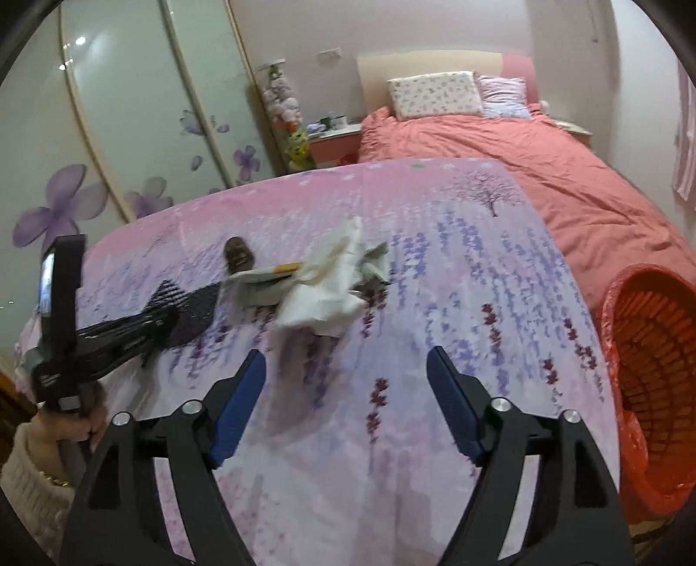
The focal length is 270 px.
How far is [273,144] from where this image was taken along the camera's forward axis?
2.116 meters

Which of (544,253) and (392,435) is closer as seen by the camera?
(392,435)

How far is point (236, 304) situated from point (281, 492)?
0.570ft

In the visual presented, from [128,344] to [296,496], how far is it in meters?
0.156

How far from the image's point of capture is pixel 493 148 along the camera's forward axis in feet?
3.521

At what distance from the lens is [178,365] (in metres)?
0.203

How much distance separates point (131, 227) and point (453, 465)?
2.993 ft

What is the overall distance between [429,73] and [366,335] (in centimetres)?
214.5

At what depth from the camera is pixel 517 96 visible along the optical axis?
53.93 inches

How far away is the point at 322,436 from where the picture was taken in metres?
0.144

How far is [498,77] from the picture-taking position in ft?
4.450

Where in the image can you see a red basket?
[652,348]

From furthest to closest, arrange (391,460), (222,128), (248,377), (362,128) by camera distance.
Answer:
(362,128), (222,128), (391,460), (248,377)

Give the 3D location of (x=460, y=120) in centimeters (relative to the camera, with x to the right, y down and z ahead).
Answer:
(74.3, -107.6, 142.9)

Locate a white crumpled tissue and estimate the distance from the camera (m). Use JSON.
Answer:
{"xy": [324, 283], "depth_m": 0.182}

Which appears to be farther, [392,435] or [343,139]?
[343,139]

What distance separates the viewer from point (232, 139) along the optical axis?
1.558m

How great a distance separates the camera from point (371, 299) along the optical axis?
0.703 ft

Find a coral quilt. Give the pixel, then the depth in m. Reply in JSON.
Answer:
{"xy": [543, 174], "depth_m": 0.820}

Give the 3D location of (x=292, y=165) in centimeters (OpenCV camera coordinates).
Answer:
(-47.4, -100.9, 211.6)
